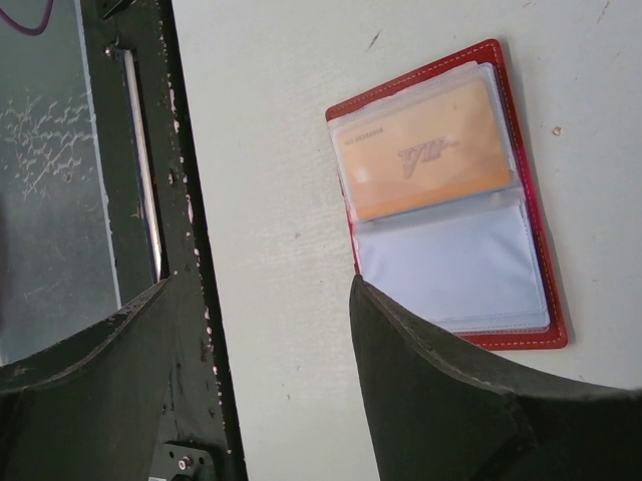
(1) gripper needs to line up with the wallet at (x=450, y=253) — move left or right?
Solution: Right
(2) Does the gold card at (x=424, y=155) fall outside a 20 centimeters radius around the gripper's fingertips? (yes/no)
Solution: No
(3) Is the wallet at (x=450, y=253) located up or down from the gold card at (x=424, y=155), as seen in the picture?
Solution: Down
